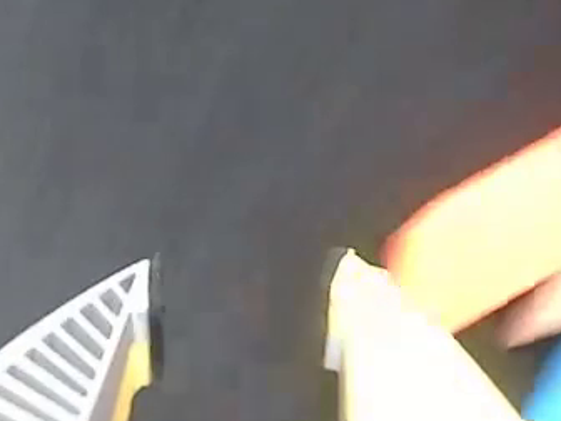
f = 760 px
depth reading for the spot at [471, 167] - 6.8 inches
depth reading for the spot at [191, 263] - 6.6 inches
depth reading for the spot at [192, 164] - 6.5 inches
